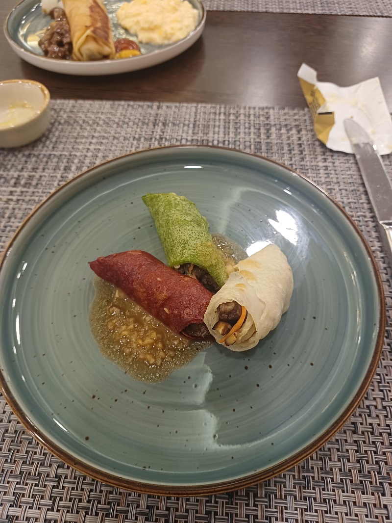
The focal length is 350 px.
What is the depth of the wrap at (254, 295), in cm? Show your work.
Endpoints: (285, 256), (220, 343)
Physical span: about 6.4 cm
Apparent span = sqrt((285 - 220)^2 + (343 - 256)^2) = 109 px
Depth = focal length * physical span / apparent span = 350 * 6.4 / 109 = 20.6 cm
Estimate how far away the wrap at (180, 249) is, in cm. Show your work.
Endpoints: (171, 192), (212, 292)
Physical span: about 7.2 cm
Apparent span = sqrt((212 - 171)^2 + (292 - 192)^2) = 108 px
Depth = focal length * physical span / apparent span = 350 * 7.2 / 108 = 23.3 cm
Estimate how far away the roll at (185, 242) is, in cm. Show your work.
Endpoints: (169, 192), (214, 293)
Physical span: about 7.2 cm
Apparent span = sqrt((214 - 169)^2 + (293 - 192)^2) = 111 px
Depth = focal length * physical span / apparent span = 350 * 7.2 / 111 = 22.7 cm
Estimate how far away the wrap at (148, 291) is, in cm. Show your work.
Endpoints: (100, 257), (213, 340)
Physical span: about 8.5 cm
Apparent span = sqrt((213 - 100)^2 + (340 - 257)^2) = 140 px
Depth = focal length * physical span / apparent span = 350 * 8.5 / 140 = 21.2 cm
